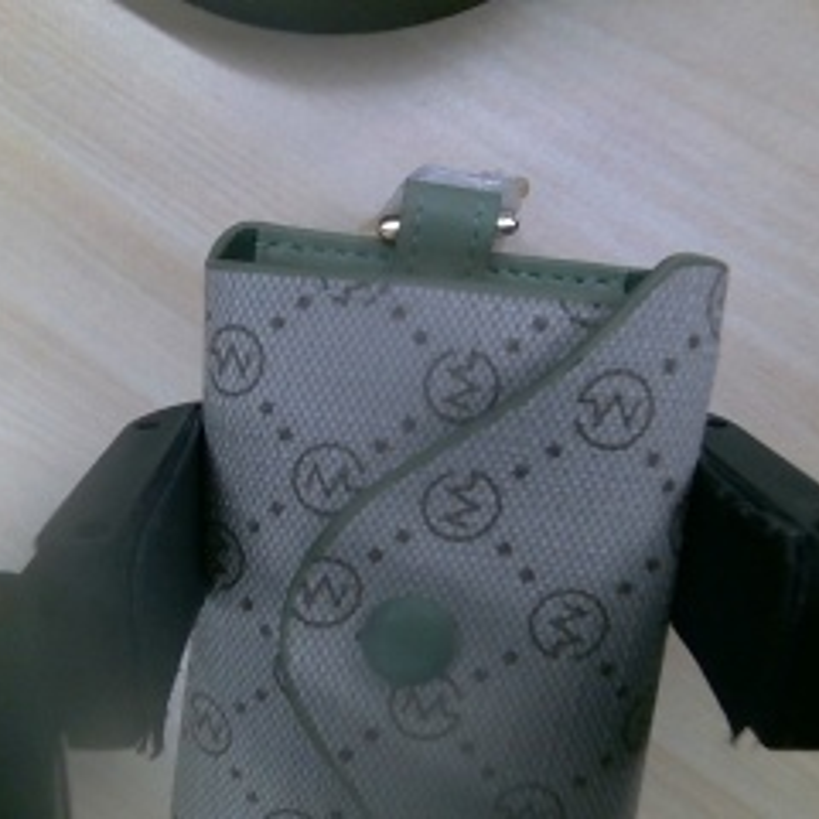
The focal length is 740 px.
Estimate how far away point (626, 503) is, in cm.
7.8
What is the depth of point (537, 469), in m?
0.077
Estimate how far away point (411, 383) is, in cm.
8.0
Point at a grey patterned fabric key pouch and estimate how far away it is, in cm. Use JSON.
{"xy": [458, 387], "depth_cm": 7.9}
